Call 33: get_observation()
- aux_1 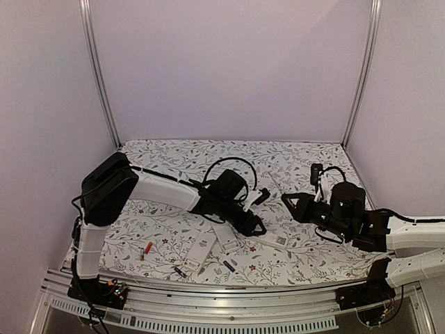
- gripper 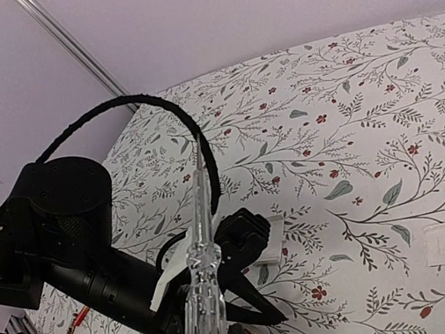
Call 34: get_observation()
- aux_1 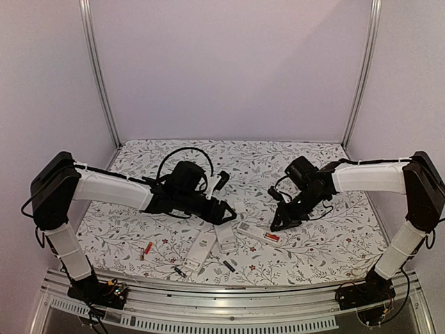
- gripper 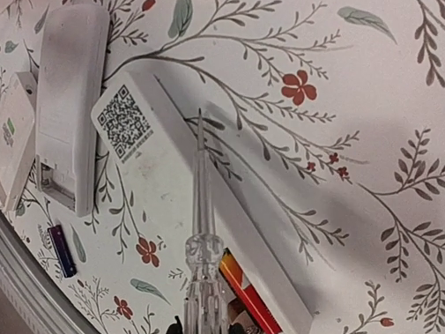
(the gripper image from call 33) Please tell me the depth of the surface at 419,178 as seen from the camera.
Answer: Maybe 261 millimetres.
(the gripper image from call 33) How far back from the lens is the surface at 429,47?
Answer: The surface at 429,47 sits about 351 millimetres away.
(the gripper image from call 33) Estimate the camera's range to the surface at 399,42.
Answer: 394 millimetres, roughly.
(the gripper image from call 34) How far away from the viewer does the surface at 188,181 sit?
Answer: It's 120 millimetres away.
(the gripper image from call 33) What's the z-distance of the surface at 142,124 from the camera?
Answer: About 780 millimetres from the camera.
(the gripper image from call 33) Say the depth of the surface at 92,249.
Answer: The depth is 181 millimetres.
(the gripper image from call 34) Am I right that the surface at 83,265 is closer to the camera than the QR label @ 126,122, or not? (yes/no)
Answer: No
